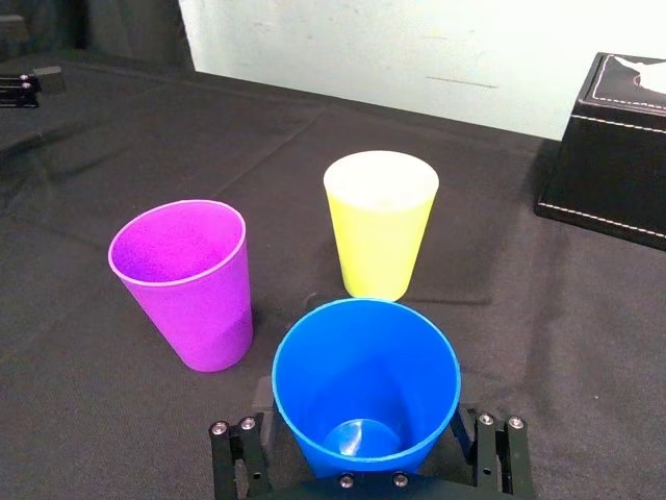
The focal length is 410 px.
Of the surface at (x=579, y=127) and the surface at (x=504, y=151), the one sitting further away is the surface at (x=504, y=151).
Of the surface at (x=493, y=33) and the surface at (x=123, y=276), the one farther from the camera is the surface at (x=493, y=33).
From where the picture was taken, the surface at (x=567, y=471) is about 19 cm away.
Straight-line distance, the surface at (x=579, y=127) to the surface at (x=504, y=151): 14 cm.
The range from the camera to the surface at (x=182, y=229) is 22 cm.
